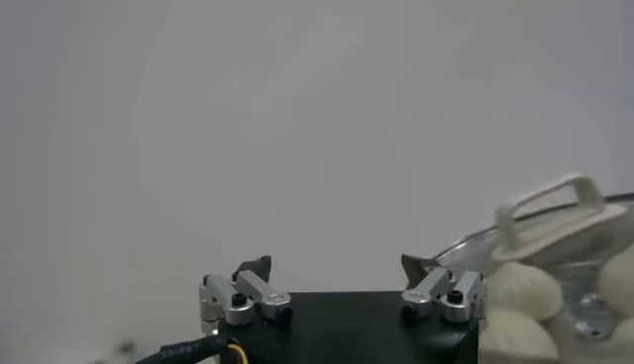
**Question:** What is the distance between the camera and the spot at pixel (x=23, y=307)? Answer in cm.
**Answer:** Close to 65.9cm.

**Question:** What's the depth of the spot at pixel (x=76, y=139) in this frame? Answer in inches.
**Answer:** Looks like 25.6in.

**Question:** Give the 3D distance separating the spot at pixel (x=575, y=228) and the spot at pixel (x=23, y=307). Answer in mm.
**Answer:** Looks like 956mm.

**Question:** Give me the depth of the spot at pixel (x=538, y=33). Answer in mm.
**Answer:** 641mm or so.

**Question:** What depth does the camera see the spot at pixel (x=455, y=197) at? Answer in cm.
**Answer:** It's 63.3cm away.

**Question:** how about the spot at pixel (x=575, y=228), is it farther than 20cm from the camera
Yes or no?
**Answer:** Yes.

